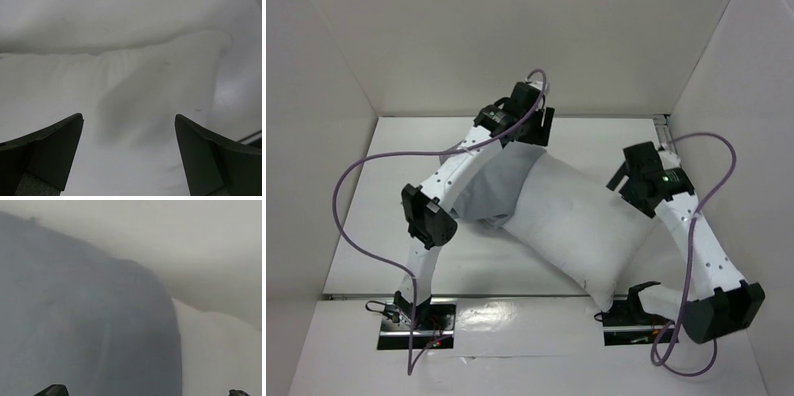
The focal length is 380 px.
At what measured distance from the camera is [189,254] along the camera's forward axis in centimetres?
39.1

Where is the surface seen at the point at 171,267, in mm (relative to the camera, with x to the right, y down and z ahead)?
(41, -29, 389)

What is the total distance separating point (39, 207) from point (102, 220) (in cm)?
6.2

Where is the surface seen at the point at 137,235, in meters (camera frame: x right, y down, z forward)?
(0.008, -0.061, 0.392)

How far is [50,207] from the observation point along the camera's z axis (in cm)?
39.4

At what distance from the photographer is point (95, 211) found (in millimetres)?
394

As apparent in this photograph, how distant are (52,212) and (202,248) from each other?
0.500 feet

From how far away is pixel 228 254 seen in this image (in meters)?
0.392

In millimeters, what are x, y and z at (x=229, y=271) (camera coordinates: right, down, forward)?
(100, -26, 390)

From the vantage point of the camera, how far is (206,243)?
393 millimetres

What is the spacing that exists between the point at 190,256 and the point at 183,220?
0.037 metres

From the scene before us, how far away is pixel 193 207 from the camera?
0.397m

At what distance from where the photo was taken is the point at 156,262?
0.390 metres

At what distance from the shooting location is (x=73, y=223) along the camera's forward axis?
1.287ft

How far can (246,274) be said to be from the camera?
1.279 feet
